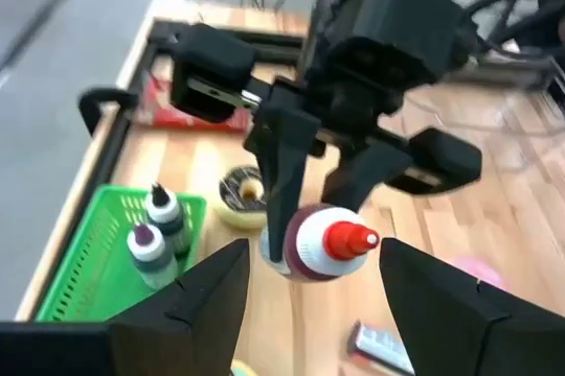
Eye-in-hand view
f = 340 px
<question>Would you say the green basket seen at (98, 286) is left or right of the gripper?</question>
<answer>left</answer>
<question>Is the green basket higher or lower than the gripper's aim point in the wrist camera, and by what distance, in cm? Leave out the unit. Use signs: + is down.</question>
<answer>15.6</answer>
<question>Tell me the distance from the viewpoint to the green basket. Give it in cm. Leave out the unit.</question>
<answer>34.7</answer>
